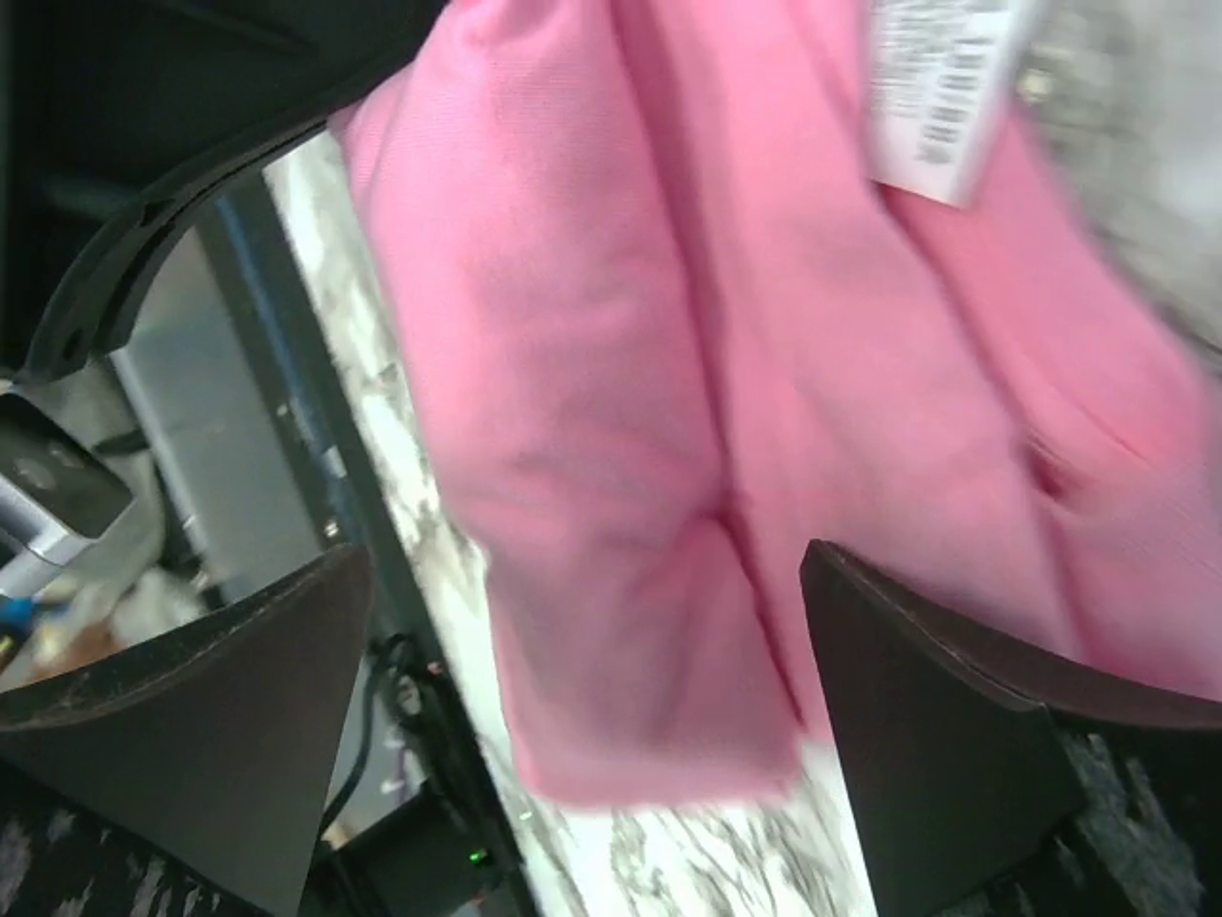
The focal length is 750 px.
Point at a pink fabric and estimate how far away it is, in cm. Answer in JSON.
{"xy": [697, 354], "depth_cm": 16.4}
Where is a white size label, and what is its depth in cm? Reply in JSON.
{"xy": [948, 56], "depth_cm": 11.3}
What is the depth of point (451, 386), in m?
0.16
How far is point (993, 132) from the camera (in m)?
0.11
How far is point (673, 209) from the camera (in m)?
0.16
